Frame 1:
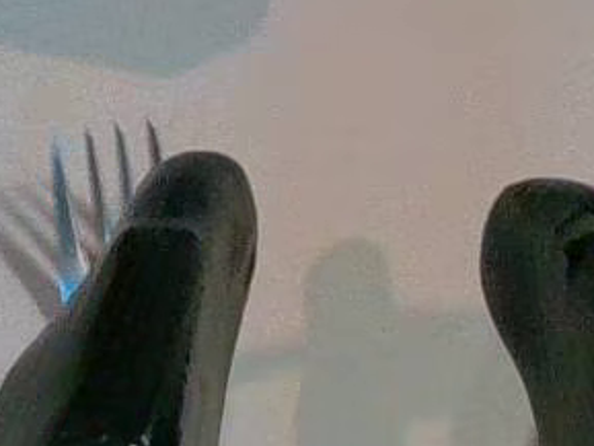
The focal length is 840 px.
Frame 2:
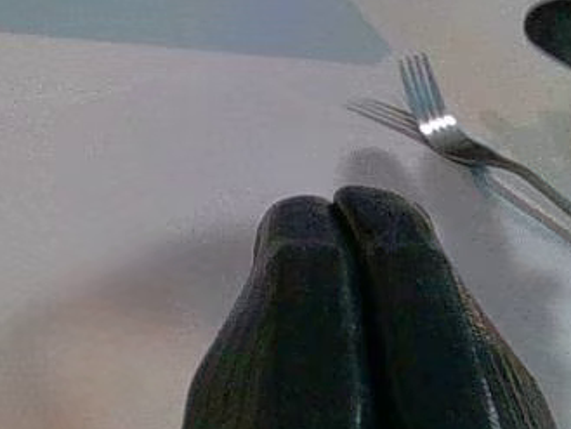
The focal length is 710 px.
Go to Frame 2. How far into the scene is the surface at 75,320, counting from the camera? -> 185 mm
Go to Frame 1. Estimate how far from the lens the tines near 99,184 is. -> 175 mm
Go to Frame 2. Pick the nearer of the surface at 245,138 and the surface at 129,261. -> the surface at 129,261
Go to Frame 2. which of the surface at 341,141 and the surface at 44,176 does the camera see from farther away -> the surface at 341,141
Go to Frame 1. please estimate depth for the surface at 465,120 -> 207 mm
